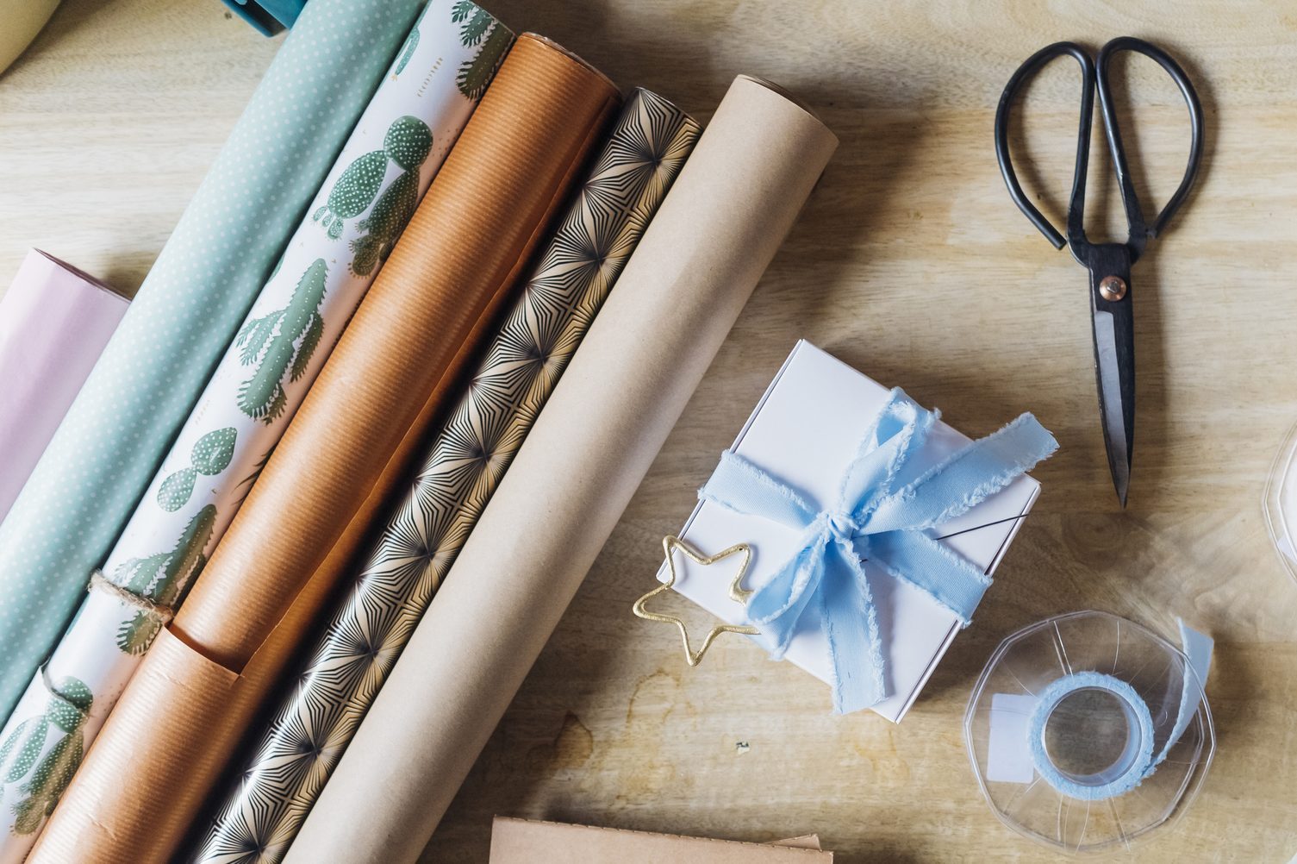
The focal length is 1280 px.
The physical length of the scissors at (x=1104, y=254) comes to roughly 18 cm.
The roll of blue washi tape at (x=1091, y=730) has a width of 10 cm.
Width-wise, the white gift box at (x=816, y=467) comes in at 12 cm.
